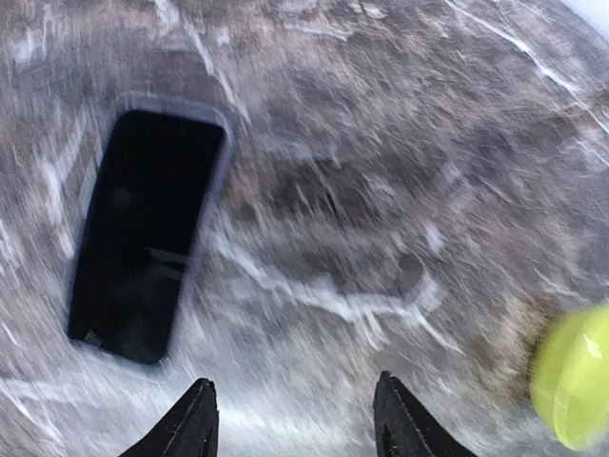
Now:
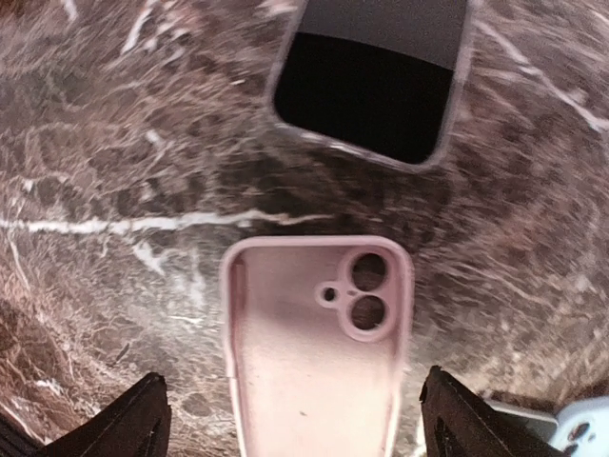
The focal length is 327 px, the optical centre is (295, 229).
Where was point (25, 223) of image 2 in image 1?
out of view
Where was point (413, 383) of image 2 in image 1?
out of view
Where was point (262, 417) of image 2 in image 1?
out of view
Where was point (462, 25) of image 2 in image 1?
[192, 262]
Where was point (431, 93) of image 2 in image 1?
[163, 327]
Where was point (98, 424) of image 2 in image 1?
on the gripper
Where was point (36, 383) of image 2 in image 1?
out of view
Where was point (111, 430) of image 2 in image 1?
on the gripper
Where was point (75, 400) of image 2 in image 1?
out of view
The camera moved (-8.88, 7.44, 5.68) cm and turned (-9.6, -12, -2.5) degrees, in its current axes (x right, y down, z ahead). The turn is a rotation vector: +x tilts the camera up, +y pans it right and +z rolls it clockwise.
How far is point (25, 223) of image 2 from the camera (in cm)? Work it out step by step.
In image 1: out of view, so can't triangulate
Depth ≈ 15.0 cm
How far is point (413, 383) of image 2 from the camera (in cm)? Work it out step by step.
In image 1: out of view, so can't triangulate
Depth ≈ 13.7 cm
